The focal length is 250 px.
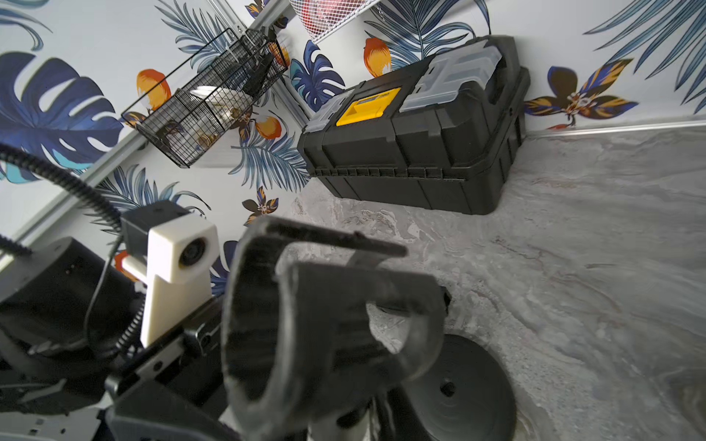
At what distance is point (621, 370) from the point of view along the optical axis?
225 millimetres

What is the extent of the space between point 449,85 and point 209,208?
0.687m

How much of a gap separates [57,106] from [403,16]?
28.49 inches

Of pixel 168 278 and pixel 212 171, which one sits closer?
pixel 168 278

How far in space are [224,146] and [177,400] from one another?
713mm

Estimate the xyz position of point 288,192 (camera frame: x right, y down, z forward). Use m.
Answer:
(-0.194, -0.078, 0.888)

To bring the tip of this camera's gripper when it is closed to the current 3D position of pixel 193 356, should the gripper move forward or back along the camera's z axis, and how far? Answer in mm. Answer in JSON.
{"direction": "forward", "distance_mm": 78}

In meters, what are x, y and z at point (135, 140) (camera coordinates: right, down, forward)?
(-0.492, -0.168, 0.587)

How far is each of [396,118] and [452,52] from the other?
0.140 meters

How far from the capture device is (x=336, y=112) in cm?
52.6

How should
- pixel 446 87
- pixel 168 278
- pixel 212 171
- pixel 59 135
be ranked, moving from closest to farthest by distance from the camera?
pixel 168 278
pixel 446 87
pixel 59 135
pixel 212 171

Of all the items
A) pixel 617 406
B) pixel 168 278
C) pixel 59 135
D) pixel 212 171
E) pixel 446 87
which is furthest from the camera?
pixel 212 171

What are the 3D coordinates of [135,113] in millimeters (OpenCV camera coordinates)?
(-498, -230, 594)

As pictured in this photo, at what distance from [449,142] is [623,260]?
0.222 meters

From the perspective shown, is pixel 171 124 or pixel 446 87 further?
pixel 171 124

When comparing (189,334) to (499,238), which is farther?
(499,238)

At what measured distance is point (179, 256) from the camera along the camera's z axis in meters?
0.154

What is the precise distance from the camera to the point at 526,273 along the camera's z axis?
1.035 ft

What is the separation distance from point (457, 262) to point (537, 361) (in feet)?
0.466

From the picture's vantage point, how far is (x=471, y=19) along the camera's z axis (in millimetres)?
388

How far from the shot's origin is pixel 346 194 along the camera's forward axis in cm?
62.1

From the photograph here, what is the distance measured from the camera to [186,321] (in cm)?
18.0

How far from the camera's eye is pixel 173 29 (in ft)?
2.051

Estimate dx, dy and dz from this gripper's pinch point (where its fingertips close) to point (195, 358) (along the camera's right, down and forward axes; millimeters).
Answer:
(-102, 42, 76)

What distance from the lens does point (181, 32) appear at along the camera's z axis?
2.082 ft

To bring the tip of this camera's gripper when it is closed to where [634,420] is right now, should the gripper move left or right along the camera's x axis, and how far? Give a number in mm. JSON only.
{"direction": "right", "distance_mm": 242}

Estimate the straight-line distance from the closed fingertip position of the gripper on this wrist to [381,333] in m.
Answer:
0.307
